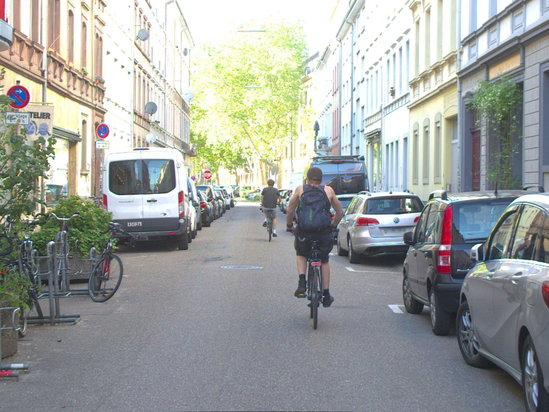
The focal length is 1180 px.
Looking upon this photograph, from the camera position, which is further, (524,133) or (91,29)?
(91,29)

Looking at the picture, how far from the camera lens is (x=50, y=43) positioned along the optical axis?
32350 millimetres

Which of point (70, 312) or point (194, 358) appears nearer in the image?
point (194, 358)

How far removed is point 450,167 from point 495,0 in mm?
8781

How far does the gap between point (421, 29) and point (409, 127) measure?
459cm

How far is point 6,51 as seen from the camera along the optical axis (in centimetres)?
2378

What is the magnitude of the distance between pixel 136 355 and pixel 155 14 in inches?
2145

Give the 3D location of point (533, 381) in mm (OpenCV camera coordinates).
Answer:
(1803, 1214, 8232)

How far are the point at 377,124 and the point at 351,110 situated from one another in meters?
17.7

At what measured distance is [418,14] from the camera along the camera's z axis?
4513 cm

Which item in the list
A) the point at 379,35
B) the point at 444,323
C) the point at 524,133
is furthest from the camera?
the point at 379,35

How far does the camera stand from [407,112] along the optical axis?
48237 millimetres

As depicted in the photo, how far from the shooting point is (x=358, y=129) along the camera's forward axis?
246 ft

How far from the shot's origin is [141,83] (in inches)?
2254

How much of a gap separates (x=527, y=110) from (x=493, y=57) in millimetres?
2926

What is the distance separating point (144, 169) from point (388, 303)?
43.0 ft

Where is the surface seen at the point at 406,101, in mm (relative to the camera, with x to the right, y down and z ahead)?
(5436, -4306, 48636)

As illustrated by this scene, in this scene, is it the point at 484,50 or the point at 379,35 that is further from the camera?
the point at 379,35

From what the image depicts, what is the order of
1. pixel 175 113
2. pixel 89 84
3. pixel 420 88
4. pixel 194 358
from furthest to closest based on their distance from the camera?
pixel 175 113, pixel 420 88, pixel 89 84, pixel 194 358

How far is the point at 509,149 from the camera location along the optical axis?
2789 cm

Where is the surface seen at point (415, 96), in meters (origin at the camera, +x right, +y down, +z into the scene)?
(5.53, -4.26, 46.38)

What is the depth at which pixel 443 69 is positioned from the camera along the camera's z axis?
3793cm

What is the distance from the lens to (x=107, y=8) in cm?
4487
